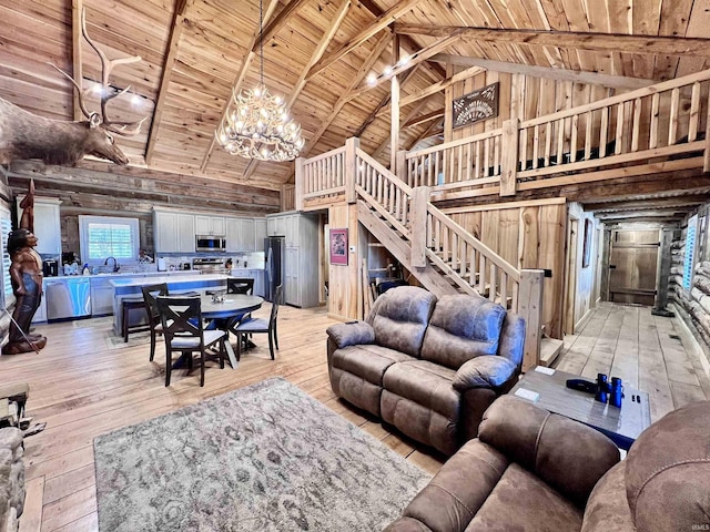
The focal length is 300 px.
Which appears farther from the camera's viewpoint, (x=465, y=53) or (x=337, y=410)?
(x=465, y=53)

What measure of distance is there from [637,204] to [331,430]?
581 cm

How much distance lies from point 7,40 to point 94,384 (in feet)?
16.4

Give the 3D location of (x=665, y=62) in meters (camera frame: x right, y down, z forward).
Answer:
(3.80, -2.49, 3.63)

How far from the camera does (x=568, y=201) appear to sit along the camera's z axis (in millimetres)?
4246

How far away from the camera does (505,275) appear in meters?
3.39

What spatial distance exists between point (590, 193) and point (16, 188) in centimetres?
968

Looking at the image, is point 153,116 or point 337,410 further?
point 153,116

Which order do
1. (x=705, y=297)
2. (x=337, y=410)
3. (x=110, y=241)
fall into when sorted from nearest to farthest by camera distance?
(x=337, y=410), (x=705, y=297), (x=110, y=241)

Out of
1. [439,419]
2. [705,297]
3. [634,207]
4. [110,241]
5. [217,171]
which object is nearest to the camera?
[439,419]

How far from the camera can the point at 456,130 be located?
6.00 m

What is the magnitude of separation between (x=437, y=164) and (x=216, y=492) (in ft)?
18.3

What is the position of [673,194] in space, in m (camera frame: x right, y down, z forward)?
(4.28, -0.96, 3.98)

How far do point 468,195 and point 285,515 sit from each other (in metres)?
4.99

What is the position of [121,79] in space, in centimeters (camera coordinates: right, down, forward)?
(-400, -320, 508)

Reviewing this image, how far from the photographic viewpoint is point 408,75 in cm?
640

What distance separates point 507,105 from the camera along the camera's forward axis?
5266 mm

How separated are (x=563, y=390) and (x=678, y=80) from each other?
12.7 feet

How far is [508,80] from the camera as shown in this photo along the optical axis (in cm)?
523

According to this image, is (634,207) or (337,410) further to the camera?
(634,207)

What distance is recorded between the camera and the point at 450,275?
156 inches

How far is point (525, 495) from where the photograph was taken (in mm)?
1202

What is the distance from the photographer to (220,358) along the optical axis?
3.62 m
